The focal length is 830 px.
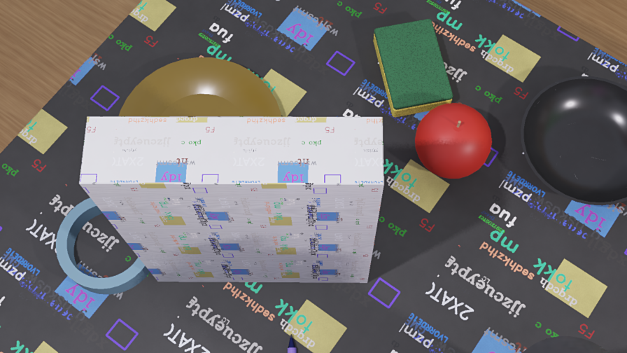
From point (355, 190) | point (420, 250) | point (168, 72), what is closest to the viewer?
point (355, 190)

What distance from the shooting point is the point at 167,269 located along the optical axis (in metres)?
0.778

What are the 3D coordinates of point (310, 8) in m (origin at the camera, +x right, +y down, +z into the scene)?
(-0.004, -0.189, 0.934)

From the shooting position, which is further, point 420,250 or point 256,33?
point 256,33

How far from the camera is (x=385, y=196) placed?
85.1 cm

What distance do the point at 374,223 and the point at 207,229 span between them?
13.2cm

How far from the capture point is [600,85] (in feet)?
2.831

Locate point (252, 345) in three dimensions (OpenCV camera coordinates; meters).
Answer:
(-0.059, 0.163, 0.799)

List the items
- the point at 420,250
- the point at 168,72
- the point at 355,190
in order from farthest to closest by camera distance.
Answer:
1. the point at 168,72
2. the point at 420,250
3. the point at 355,190

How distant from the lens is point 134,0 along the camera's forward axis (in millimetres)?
1737

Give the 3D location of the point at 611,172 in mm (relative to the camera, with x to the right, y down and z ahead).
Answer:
(305, -4, 851)

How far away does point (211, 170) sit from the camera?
567 millimetres

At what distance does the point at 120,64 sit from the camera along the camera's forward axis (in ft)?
2.995

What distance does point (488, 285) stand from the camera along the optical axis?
2.677ft

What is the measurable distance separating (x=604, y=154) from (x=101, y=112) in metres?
0.531

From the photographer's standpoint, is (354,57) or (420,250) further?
(354,57)

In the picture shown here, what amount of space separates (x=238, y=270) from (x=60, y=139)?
25.6cm

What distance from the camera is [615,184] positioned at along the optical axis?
2.761 feet

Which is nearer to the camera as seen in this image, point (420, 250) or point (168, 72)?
point (420, 250)

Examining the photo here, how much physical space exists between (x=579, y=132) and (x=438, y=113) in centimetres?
16.6

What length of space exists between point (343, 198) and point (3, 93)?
126.7 cm

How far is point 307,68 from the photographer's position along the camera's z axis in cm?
90.6

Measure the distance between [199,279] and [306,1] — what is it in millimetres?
340
